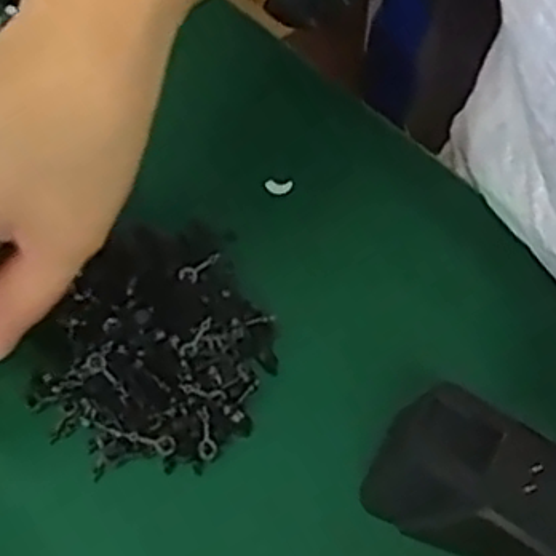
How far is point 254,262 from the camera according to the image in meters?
0.351

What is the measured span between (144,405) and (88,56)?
0.365 ft

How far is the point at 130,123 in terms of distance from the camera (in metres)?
0.279

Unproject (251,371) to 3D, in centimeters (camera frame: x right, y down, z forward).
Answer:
(-0.9, 3.3, 31.6)

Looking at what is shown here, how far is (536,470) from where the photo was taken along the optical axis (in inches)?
10.61

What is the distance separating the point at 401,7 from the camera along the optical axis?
31.44 inches

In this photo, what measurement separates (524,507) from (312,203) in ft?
0.503

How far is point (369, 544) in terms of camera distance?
0.304 meters

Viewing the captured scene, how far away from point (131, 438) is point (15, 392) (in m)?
0.058

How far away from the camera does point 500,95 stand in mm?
346

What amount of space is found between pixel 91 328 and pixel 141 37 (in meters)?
0.101

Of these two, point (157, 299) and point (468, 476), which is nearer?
point (468, 476)

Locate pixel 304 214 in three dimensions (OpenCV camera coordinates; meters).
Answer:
(0.010, -0.024, 0.365)

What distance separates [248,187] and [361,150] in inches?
1.96

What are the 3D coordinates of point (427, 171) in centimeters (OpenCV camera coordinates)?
(6.0, -4.2, 37.5)

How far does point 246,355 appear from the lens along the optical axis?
12.74 inches

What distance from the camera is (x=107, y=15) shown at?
270mm

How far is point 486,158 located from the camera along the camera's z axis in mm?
335

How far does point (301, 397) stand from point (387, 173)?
10.1cm
